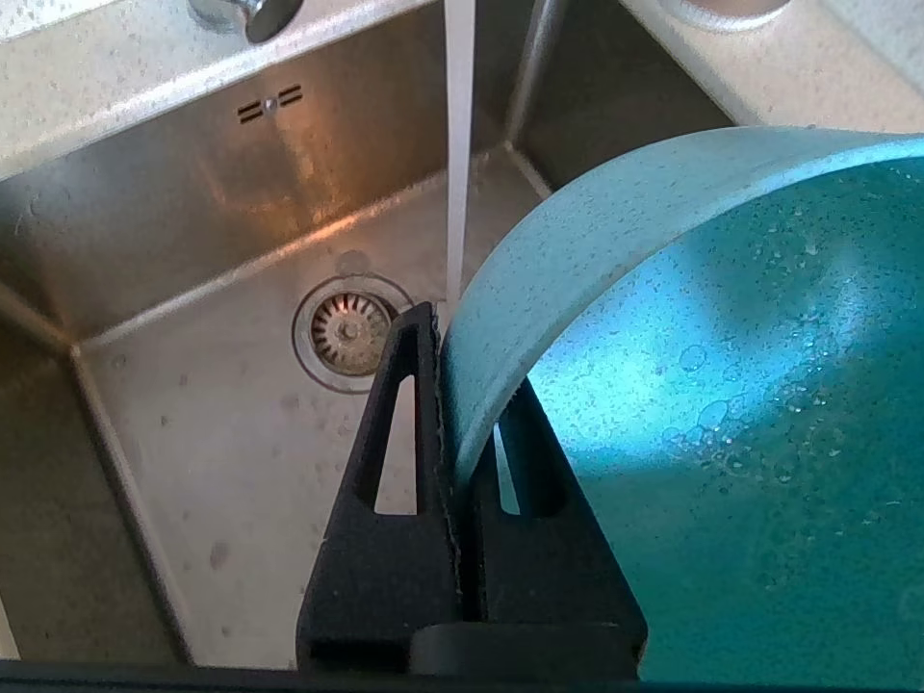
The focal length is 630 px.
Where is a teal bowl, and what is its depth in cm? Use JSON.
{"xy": [731, 299], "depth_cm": 14.3}
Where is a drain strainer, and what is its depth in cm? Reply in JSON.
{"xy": [350, 306], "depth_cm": 57.4}
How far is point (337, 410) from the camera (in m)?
0.545
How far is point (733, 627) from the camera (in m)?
0.139
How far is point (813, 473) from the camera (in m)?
0.143
